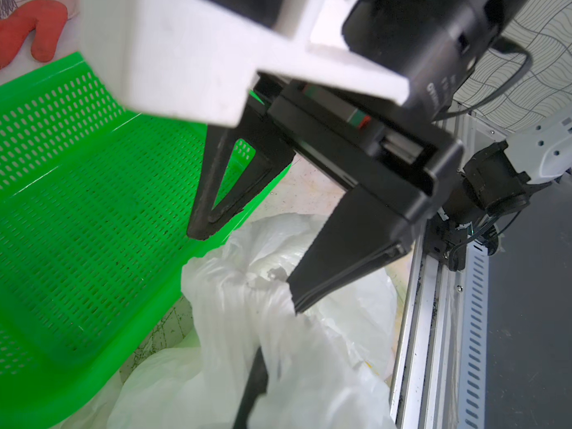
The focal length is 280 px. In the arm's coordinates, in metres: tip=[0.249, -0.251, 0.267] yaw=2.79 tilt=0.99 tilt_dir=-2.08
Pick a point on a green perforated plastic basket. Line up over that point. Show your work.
Green perforated plastic basket: pixel (40, 186)
Where the gripper would land: (220, 367)
Offset right in the picture ≈ -0.232 m
Offset up in the picture ≈ 0.180 m
Picture right, in the arm's axes = (cos(yaw), sin(yaw)) = (cos(2.79), sin(2.79)) = (-0.939, 0.344)
Picture up, in the arm's axes = (-sin(yaw), cos(yaw)) = (-0.344, -0.939)
Move = offset right × picture right + offset up × picture up = -0.232 × (-0.939, 0.344) + 0.180 × (-0.344, -0.939) = (0.156, -0.249) m
Goal = tip + move = (0.249, -0.251) + (0.156, -0.249) = (0.405, -0.500) m
Length of the move = √(0.156² + (-0.249)²) = 0.294 m
Lined up already (within 0.02 m)? 0.294 ≥ 0.02, so no
